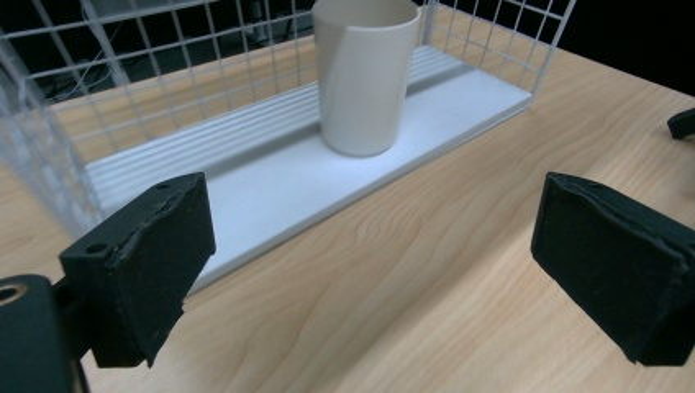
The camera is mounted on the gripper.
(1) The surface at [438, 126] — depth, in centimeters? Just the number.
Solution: 32.1
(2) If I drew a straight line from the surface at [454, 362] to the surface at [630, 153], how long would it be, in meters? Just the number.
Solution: 0.283
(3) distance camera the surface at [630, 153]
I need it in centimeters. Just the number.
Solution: 33.2
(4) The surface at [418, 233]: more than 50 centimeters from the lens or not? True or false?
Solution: false
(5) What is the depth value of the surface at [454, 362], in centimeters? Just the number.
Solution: 19.3
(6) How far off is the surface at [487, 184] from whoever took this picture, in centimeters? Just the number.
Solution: 29.5
